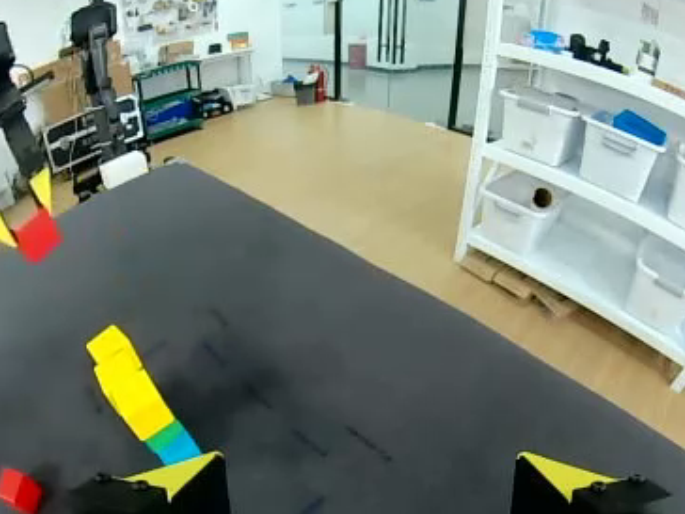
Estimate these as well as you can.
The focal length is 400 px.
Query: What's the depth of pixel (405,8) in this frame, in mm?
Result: ~2897 mm
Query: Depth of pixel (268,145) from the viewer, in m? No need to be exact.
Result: ~2.88 m
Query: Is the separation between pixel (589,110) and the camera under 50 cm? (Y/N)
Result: N
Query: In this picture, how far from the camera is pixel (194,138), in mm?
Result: ~3189 mm
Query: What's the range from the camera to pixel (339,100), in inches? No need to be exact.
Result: ~153 in
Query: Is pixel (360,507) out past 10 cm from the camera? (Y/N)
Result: Y
